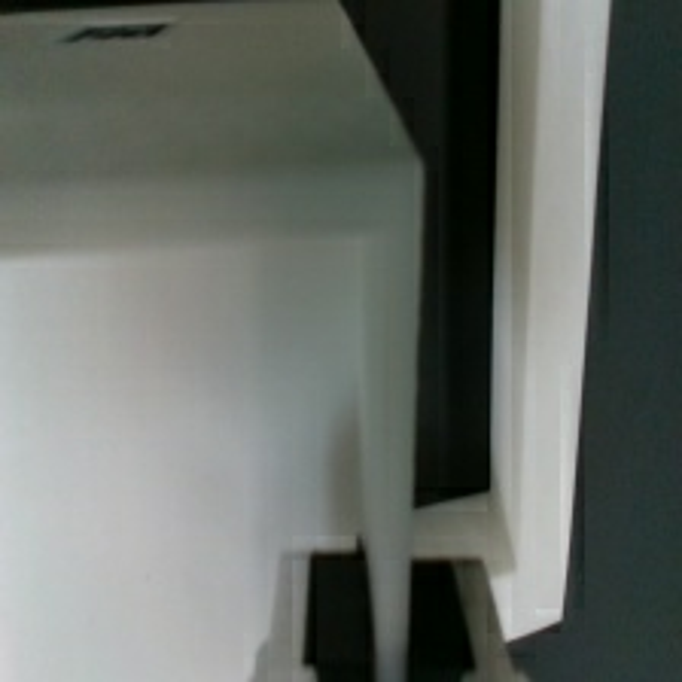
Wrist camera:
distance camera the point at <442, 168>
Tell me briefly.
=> Around 6.8 in.
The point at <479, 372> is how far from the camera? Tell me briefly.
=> 7.6 in or so.
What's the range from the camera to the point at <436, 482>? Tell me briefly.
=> Estimated at 8.0 in.
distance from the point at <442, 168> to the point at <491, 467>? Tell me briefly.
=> Roughly 3.0 in in a straight line.
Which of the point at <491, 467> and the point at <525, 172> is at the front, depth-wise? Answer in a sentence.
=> The point at <525, 172> sits closer.
